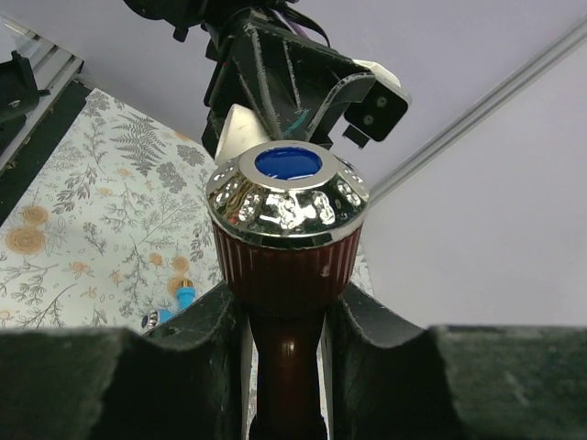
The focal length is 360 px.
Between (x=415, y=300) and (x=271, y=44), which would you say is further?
(x=415, y=300)

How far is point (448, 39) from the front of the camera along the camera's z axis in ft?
2.25

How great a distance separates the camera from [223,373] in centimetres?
7.4

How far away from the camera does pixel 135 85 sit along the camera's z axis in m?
0.72

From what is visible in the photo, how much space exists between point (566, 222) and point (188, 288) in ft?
2.02

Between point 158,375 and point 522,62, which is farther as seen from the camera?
point 522,62

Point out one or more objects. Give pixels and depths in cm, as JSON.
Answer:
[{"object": "fitting", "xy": [241, 130], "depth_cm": 17.9}]

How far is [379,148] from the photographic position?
0.88 m

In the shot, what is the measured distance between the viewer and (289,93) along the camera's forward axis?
0.20 metres

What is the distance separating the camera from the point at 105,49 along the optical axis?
26.35 inches

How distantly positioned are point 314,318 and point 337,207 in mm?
39

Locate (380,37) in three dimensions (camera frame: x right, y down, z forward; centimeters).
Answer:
(16.8, -35.0, 67.8)

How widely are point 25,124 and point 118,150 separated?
13.2cm

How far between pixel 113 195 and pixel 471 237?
2.167ft

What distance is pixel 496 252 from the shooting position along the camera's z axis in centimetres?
66.2

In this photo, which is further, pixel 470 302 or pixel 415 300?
pixel 415 300

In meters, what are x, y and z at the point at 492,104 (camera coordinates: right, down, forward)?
(0.433, -0.253, 0.767)

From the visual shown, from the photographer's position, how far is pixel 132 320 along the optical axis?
465 mm
